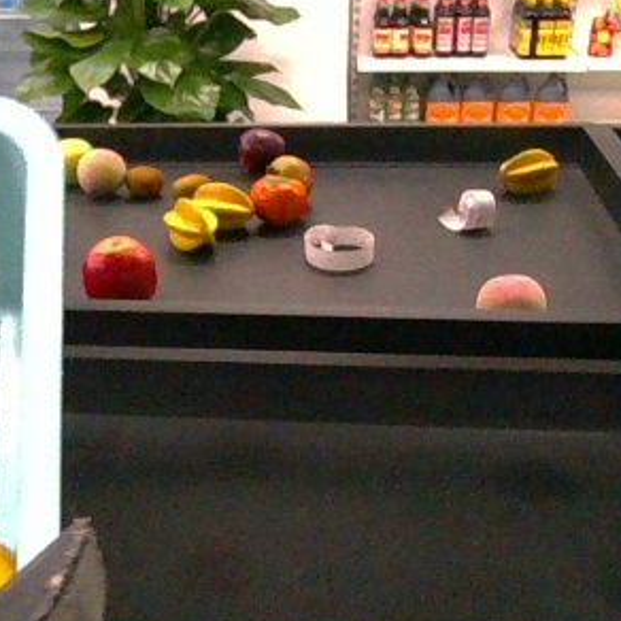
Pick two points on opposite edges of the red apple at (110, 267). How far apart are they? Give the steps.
Physical span ≈ 9.0 cm
Opposite edges: (84, 267), (156, 267)
Apparent span = 156 - 84 = 72 px
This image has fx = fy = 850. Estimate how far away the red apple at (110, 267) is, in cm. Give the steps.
Distance from the camera = focal length × physical span / apparent span = 850 × 9.0 / 72 = 106.2 cm
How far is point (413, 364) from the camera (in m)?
0.838
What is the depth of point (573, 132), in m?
1.529
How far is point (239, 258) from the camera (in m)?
1.207
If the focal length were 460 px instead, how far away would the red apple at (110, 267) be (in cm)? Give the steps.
Distance from the camera = focal length × physical span / apparent span = 460 × 9.0 / 72 = 57.5 cm
